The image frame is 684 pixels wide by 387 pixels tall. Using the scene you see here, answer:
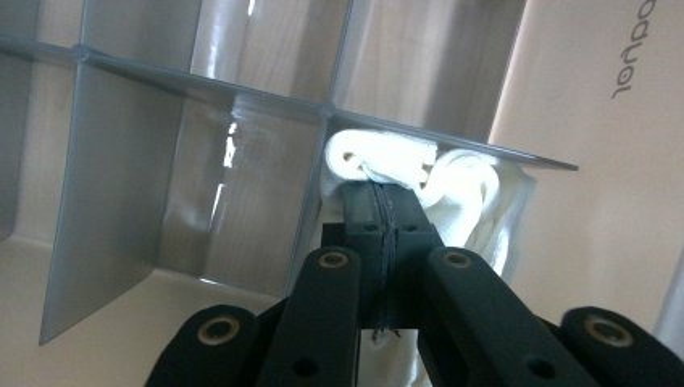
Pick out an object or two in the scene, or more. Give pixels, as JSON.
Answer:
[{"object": "white cloth", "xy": [452, 189]}]

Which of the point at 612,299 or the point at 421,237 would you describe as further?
the point at 421,237

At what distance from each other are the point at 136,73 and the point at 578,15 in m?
0.119

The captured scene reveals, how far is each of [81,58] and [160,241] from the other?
7.6 centimetres

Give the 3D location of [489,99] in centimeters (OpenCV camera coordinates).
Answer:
(5.3, -3.4, 12.5)

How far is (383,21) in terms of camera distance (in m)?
0.125

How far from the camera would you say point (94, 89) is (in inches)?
3.44

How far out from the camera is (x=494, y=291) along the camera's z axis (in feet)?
0.204

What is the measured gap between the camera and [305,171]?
13.2 cm

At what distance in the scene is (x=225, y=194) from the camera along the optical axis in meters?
0.135

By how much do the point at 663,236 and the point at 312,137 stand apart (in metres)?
0.101

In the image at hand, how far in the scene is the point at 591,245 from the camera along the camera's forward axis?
0.072 m

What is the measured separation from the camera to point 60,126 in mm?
135

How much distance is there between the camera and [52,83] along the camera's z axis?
13.3cm

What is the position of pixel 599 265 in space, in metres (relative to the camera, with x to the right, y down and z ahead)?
(0.051, 0.014, 0.068)

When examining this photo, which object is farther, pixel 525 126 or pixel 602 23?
pixel 525 126

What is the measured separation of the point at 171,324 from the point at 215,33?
4.07 inches

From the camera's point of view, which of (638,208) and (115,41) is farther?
(115,41)
